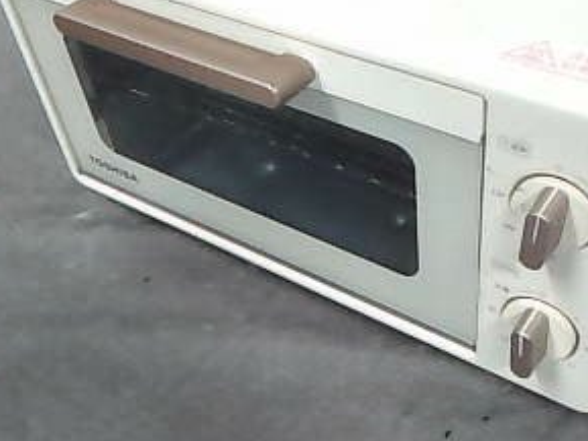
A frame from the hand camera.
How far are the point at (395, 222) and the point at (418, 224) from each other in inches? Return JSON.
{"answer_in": 0.7}
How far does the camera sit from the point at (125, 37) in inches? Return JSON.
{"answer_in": 17.2}
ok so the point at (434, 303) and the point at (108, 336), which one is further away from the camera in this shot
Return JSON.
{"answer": "point at (108, 336)"}
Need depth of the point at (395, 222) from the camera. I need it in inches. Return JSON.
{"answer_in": 17.5}
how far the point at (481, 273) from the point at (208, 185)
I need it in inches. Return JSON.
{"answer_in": 7.3}
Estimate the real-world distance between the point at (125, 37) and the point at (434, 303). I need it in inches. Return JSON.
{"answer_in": 7.9}
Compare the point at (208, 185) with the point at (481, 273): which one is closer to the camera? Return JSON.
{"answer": "point at (481, 273)"}
